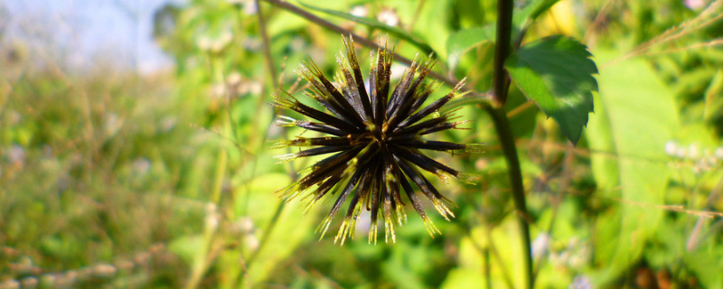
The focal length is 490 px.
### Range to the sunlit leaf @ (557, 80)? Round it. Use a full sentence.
Seen from the camera, the sunlit leaf @ (557, 80) lies at a depth of 0.06 m.

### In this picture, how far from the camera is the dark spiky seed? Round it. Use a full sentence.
Measured from the camera, the dark spiky seed is 0.06 m away.

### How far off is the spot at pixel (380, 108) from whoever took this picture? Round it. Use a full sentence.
The image puts the spot at pixel (380, 108) at a depth of 0.06 m.

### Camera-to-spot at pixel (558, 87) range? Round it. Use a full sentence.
Seen from the camera, the spot at pixel (558, 87) lies at a depth of 0.06 m.

